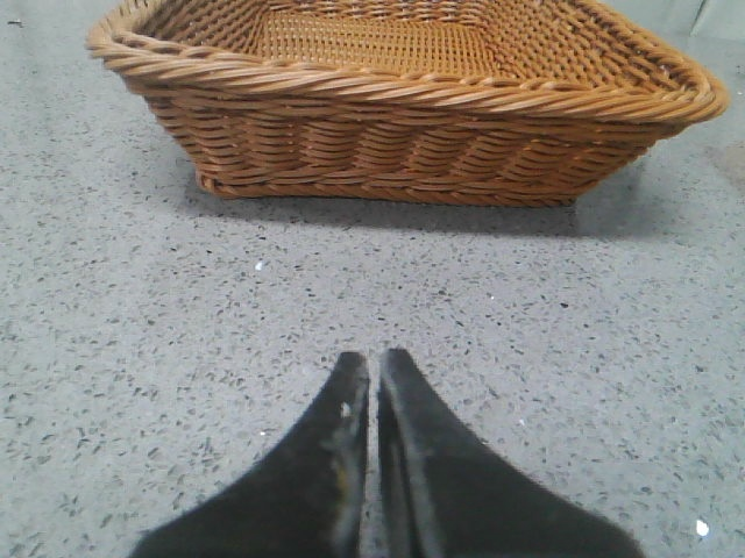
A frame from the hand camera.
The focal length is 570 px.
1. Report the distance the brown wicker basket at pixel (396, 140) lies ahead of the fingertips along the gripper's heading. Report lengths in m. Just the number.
0.127
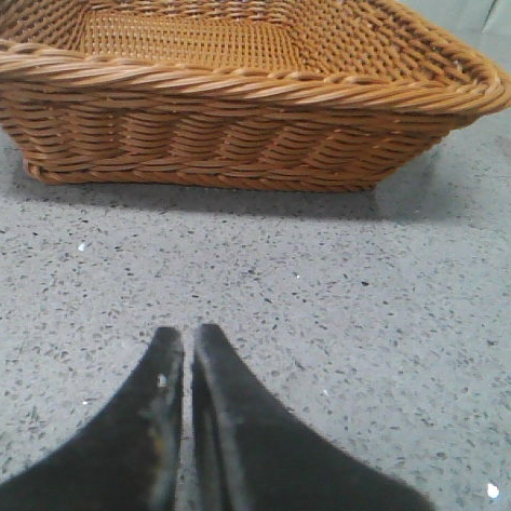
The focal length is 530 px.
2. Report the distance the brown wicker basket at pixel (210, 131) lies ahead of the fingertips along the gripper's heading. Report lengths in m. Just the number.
0.127
